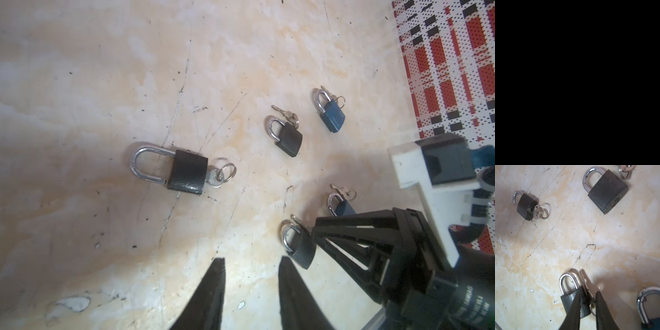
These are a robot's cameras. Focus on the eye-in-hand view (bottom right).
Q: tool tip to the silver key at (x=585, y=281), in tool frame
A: 0.001 m left, 0.001 m up, 0.021 m forward.
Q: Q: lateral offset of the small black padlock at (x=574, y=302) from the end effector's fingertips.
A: 0.010 m left.
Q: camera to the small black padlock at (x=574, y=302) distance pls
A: 0.079 m.
